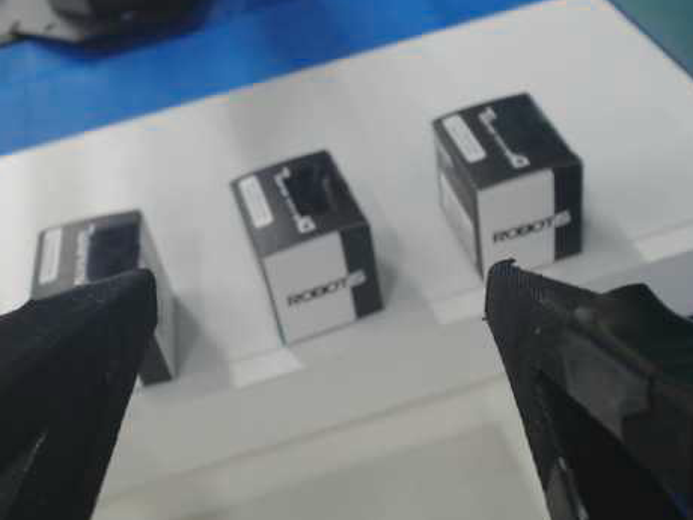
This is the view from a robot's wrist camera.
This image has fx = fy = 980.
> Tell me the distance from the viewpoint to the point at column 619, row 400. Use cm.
10.6 cm
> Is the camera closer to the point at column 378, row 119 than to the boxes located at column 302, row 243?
no
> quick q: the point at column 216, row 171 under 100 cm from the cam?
yes
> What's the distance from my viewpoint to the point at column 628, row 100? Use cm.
52.6 cm
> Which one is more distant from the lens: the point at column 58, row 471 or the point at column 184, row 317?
the point at column 184, row 317
